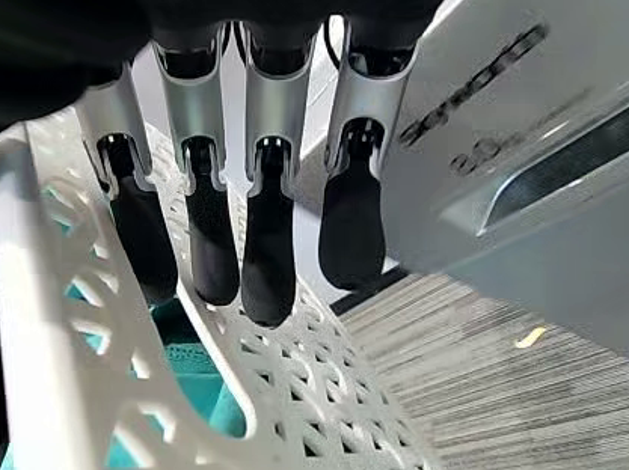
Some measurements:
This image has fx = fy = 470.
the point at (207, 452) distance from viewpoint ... 6.7cm.
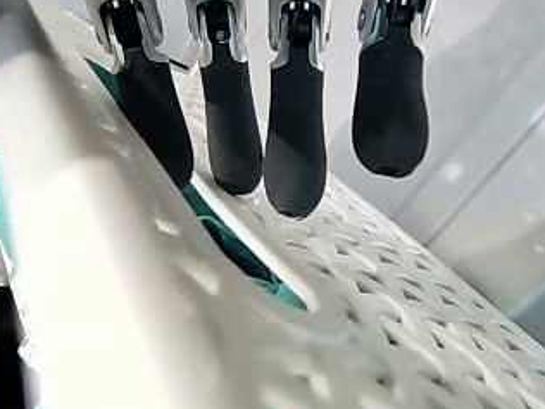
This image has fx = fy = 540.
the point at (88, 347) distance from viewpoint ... 6.2cm.
